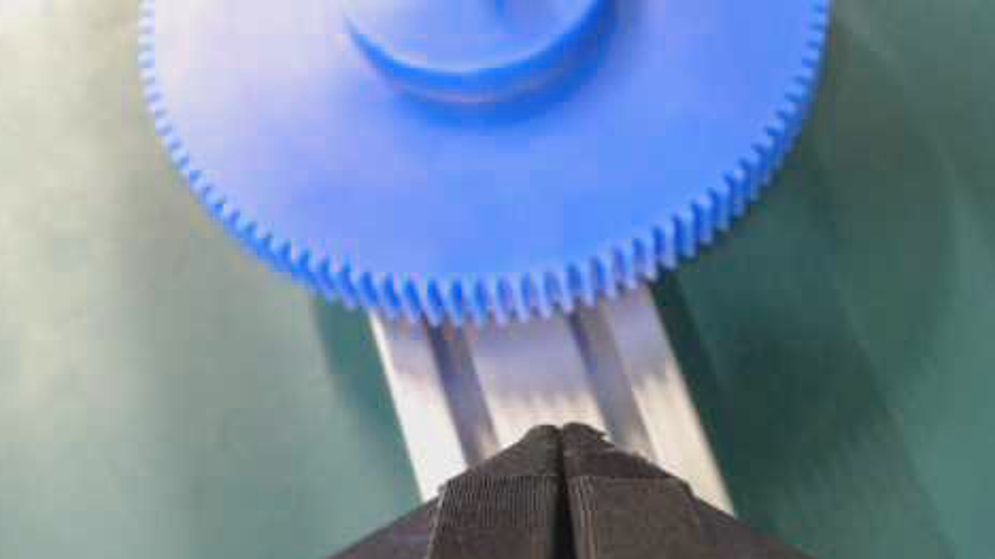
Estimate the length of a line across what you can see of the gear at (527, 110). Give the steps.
True span ≈ 13.6 cm
Endpoints: (152, 110), (804, 110)
Apparent span = 804 − 152 = 652 px
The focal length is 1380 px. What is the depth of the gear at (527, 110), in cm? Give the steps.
Distance = focal length × true span / apparent span = 1380 × 13.6 / 652 = 28.8 cm
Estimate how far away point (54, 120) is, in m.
0.363
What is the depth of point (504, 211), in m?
0.277
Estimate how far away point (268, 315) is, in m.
0.332
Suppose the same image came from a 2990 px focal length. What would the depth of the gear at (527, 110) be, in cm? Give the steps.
Distance = focal length × true span / apparent span = 2990 × 13.6 / 652 = 62.4 cm
